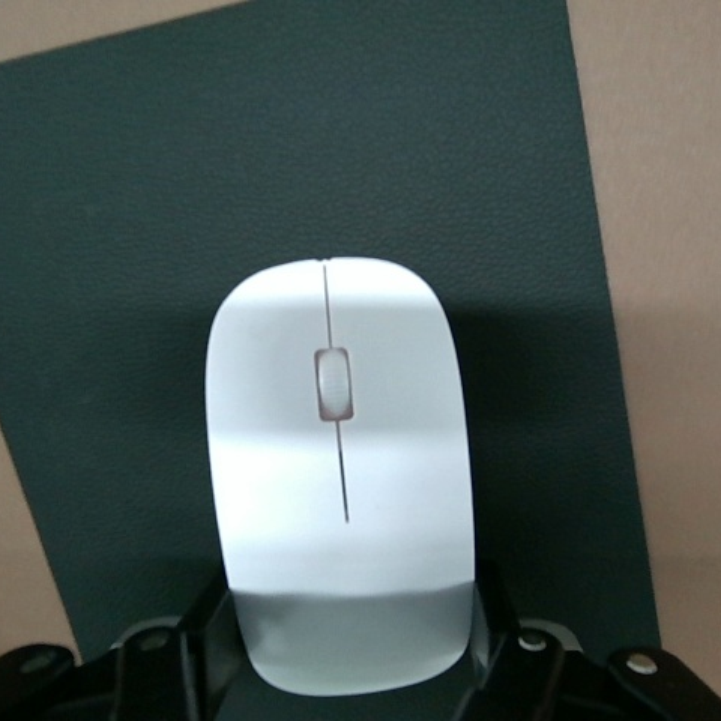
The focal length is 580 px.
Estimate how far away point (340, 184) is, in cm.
14.1
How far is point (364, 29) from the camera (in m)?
0.134
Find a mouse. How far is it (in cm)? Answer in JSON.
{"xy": [338, 427], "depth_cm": 13.0}
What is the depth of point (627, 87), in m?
0.136
